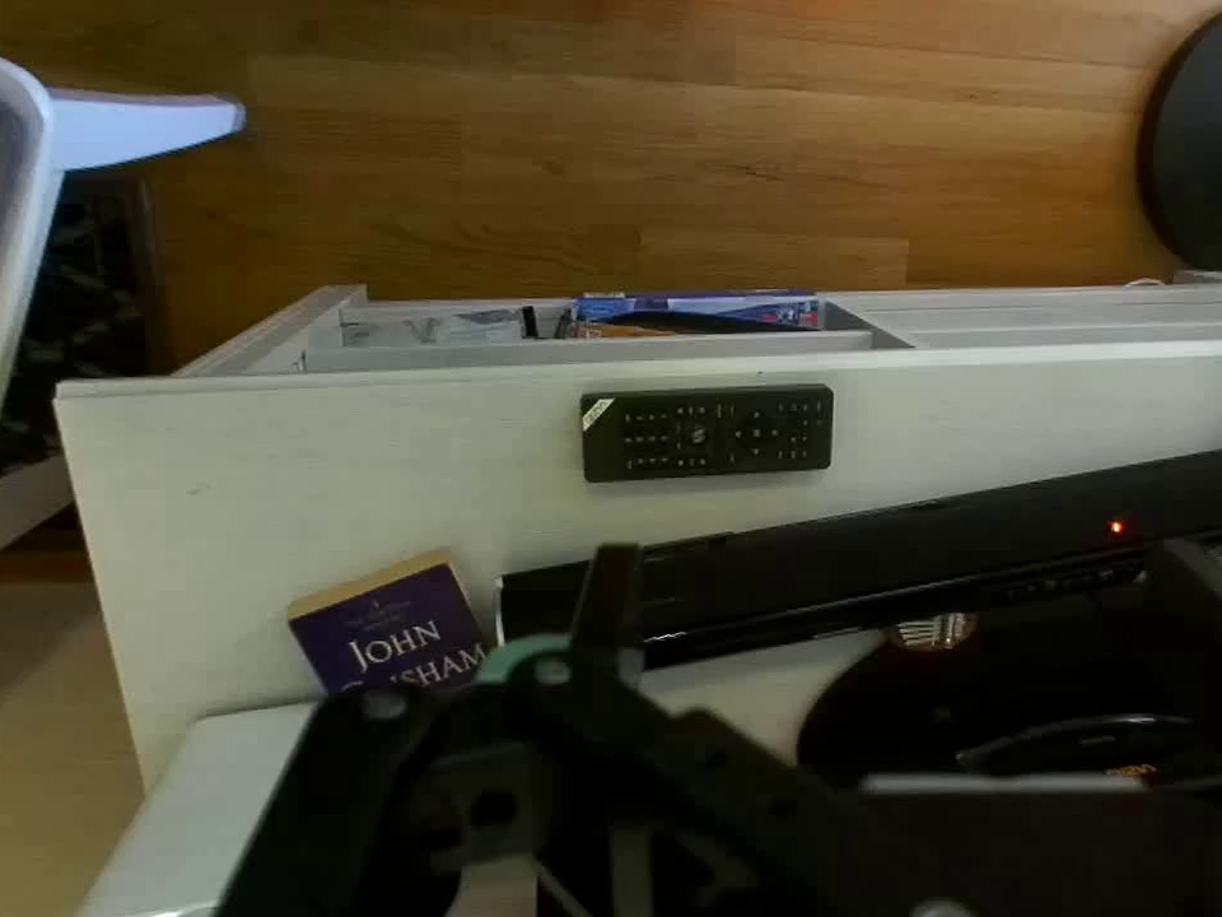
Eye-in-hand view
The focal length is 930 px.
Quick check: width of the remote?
5.6cm
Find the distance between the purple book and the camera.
58.5cm
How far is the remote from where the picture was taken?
58.4cm
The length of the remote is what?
15.9cm
